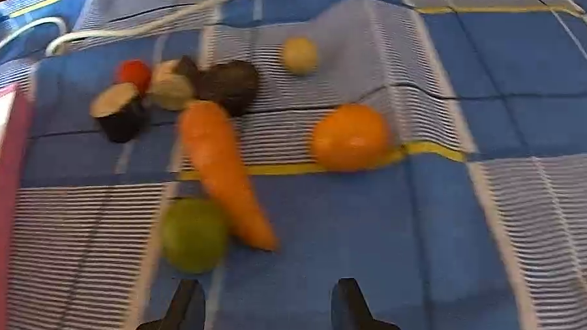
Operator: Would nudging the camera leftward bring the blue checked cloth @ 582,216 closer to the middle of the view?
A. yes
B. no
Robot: B.
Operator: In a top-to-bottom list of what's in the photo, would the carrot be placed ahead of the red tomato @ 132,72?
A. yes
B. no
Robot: B.
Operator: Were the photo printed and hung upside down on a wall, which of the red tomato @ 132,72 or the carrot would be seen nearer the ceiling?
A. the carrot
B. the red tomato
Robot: A.
